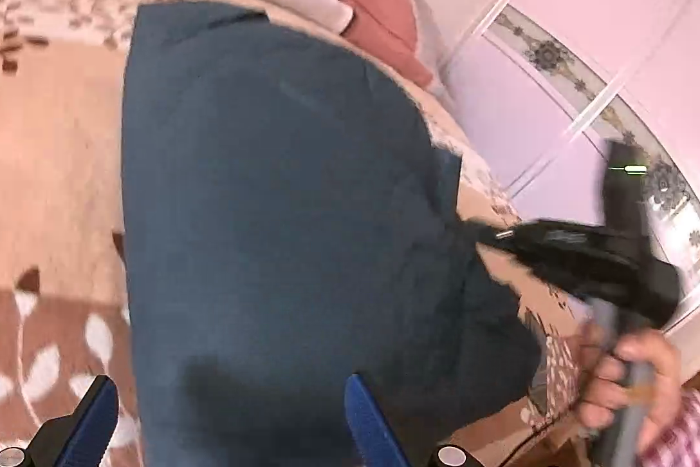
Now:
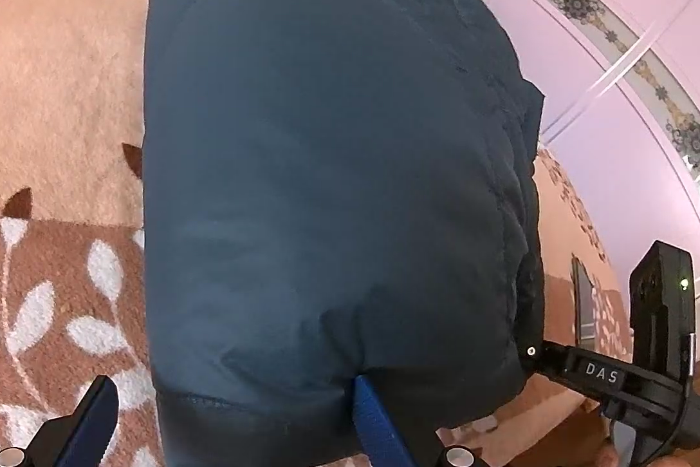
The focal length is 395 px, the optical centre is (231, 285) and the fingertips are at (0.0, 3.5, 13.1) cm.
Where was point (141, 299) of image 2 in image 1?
[128, 364]
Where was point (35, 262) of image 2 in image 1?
[44, 329]
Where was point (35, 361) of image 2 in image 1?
[44, 407]
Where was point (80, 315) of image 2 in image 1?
[80, 373]
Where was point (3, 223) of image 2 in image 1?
[17, 297]
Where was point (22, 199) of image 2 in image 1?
[32, 276]
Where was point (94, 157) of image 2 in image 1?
[89, 242]
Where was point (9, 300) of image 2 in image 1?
[24, 359]
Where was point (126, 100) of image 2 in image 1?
[115, 190]
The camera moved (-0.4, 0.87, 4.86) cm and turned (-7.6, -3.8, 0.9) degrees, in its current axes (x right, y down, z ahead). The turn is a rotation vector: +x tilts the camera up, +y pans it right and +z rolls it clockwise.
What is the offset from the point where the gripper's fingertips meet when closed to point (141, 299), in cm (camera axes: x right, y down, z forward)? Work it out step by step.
Same point in image 1: (128, 364)
Lens distortion: too large to triangulate
Depth ≈ 16.6 cm
Right of the camera = (x - centre x) · depth / focal length = (141 - 231) · 16.6 / 395 = -3.8 cm
Down from the camera = (y - centre y) · depth / focal length = (299 - 285) · 16.6 / 395 = 0.6 cm
Offset = (right, down, depth) - fingertips = (-3.8, 0.6, 16.6) - (0.0, 3.5, 13.1) = (-3.8, -2.9, 3.5) cm
Would closing now pinch that exact spot? no
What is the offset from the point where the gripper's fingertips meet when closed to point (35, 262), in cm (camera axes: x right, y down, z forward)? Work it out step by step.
Same point in image 1: (44, 329)
Lens distortion: large, but it mostly cancels out here
With the camera's turn undone = (44, 329) rotated by (7.6, 3.8, -0.9) degrees = (76, 279)
Disparity in x = 76 - 35 = 41 px
Pixels from centre = 76 - 231 = -155 px
Depth = (focal length · move right - pixels from centre · move ahead) / disparity = (395 · (-0.4) - (-155) · 4.86) / 41 = (-158 - (-753.3)) / 41 = 595.3 / 41 = 14.5 cm
Right of the camera ≈ -7.9 cm
Down from the camera ≈ -0.9 cm
Offset = (right, down, depth) - fingertips = (-7.9, -0.9, 14.5) - (0.0, 3.5, 13.1) = (-7.9, -4.4, 1.4) cm
Would closing now pinch that exact spot? no
